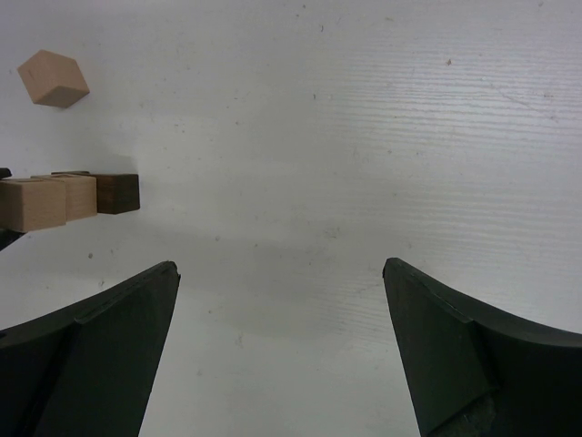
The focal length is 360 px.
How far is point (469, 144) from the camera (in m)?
0.23
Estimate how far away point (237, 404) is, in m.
0.31
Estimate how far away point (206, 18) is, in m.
0.26
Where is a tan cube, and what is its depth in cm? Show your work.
Location: (51, 76)
Opposite edges: (28, 91), (78, 67)
Apparent size = √((78 − 28)² + (91 − 67)²) = 55 px
Real size ≈ 4.1 cm
Depth = focal length × real size ÷ apparent size = 360 × 4.1 ÷ 55 = 26.8 cm
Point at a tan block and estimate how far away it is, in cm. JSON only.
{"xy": [82, 187], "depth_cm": 25.7}
